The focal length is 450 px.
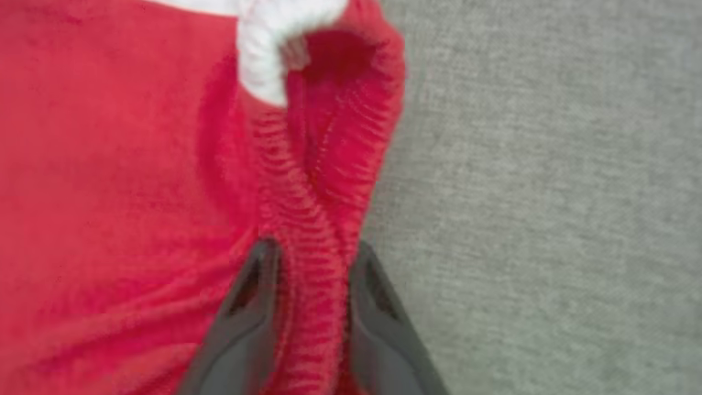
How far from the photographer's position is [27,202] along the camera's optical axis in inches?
4.03

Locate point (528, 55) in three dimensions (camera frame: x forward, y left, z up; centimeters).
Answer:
(11.5, -4.3, 3.4)

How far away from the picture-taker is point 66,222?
0.330ft

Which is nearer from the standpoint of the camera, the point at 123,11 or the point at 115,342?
the point at 115,342

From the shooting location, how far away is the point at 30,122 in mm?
108

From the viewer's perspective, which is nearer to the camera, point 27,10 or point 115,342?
point 115,342

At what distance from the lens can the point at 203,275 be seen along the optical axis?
0.312 feet

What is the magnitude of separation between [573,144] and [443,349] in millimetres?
55

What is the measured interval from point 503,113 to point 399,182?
0.098 feet

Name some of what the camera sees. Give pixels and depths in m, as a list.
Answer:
- ribbed red hem (317, 204): 0.092 m

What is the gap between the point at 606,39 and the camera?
0.116 meters

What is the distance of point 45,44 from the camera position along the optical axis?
112 millimetres

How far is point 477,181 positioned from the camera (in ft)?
0.348

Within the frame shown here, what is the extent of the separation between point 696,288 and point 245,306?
0.093 m

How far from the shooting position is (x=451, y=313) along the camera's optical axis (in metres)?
0.098

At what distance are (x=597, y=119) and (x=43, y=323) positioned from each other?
135mm

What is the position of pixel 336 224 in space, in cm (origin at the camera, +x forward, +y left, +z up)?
(9.1, 0.3, -0.6)
